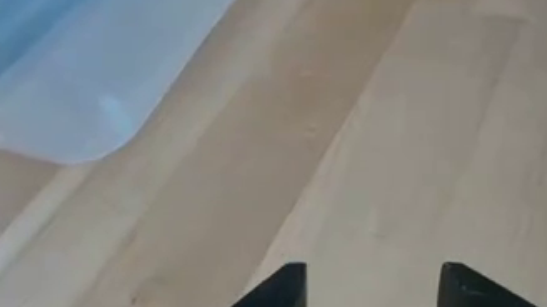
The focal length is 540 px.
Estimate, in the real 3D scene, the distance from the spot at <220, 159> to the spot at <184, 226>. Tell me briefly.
Best guess: 2.9 cm.
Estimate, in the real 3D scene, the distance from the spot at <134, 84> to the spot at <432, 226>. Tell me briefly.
Best guess: 12.1 cm.
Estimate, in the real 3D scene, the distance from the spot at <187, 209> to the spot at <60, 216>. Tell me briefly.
Best guess: 4.7 cm.
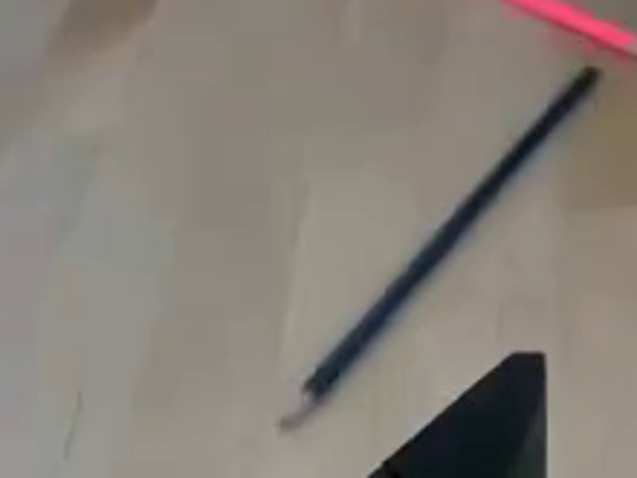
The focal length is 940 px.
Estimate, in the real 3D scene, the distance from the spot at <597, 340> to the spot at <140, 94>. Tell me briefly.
Best guess: 23.8 cm.
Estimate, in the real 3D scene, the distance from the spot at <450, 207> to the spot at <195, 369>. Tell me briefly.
Best guess: 10.1 cm.
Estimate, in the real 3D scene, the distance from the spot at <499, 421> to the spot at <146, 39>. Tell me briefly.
Best guess: 39.7 cm.
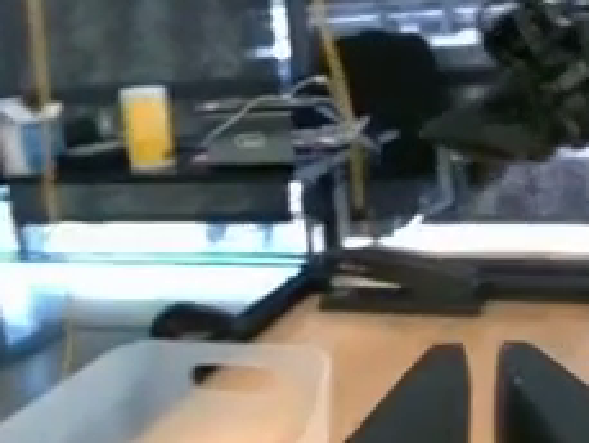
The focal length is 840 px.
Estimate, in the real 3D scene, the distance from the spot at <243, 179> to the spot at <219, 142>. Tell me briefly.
Best guess: 12.4 cm.
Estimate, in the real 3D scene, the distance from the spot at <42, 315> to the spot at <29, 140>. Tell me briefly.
Best guess: 124.1 cm.
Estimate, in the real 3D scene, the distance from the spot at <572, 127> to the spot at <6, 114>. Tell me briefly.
Best guess: 212.2 cm.
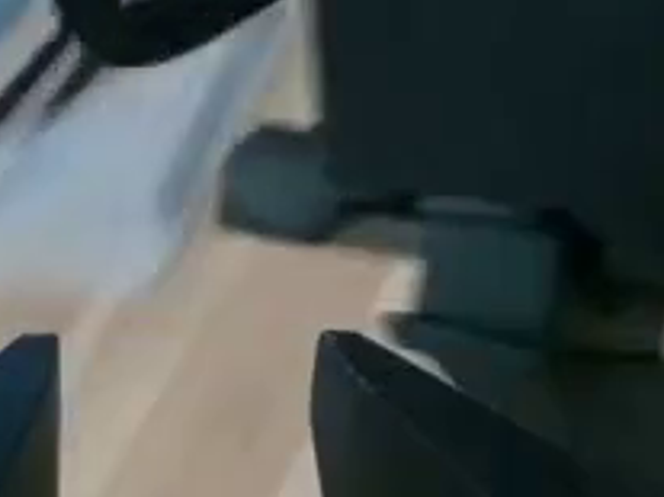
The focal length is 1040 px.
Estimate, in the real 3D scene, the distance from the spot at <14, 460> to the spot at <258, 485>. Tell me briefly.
Best guess: 21.4 cm.
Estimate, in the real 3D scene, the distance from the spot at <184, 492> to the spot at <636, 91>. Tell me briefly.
Best guess: 21.9 cm.
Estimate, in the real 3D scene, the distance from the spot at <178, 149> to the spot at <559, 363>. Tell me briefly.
Best guess: 22.6 cm.
